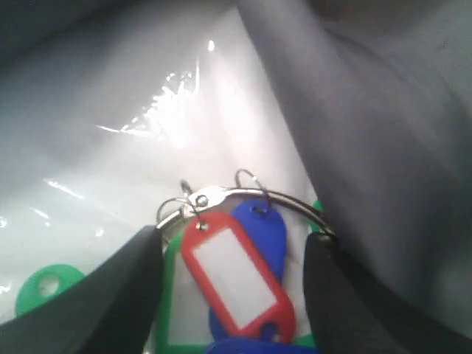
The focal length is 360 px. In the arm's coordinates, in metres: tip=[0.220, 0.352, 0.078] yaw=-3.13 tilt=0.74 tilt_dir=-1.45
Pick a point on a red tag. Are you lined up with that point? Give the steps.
Red tag: at (232, 276)
Going straight down, the gripper lands at: (233, 258)
Offset right in the picture ≈ 0.000 m
Offset up in the picture ≈ -0.006 m
Picture right, in the arm's axes = (cos(yaw), sin(yaw)) = (cos(-3.13), sin(-3.13)) = (-1.000, -0.012)
Picture up, in the arm's axes = (-sin(yaw), cos(yaw)) = (0.012, -1.000)
Move = offset right × picture right + offset up × picture up = 0.000 × (-1.000, -0.012) + (-0.006) × (0.012, -1.000) = (0.000, 0.006) m
Goal = tip + move = (0.220, 0.352) + (0.000, 0.006) = (0.220, 0.358) m
Length of the move = √(0.000² + 0.006²) = 0.006 m
Lined up (within 0.02 m)? 0.006 < 0.02, so yes
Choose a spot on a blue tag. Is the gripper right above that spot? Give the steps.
Blue tag: at (265, 232)
Going straight down, the gripper lands at: (233, 258)
Offset right in the picture ≈ 0.010 m
Offset up in the picture ≈ 0.009 m
Picture right, in the arm's axes = (cos(yaw), sin(yaw)) = (cos(-3.13), sin(-3.13)) = (-1.000, -0.012)
Picture up, in the arm's axes = (-sin(yaw), cos(yaw)) = (0.012, -1.000)
Move = offset right × picture right + offset up × picture up = 0.010 × (-1.000, -0.012) + 0.009 × (0.012, -1.000) = (-0.010, -0.009) m
Goal = tip + move = (0.220, 0.352) + (-0.010, -0.009) = (0.210, 0.343) m
Length of the move = √((-0.010)² + (-0.009)²) = 0.013 m
Lined up (within 0.02 m)? 0.013 < 0.02, so yes
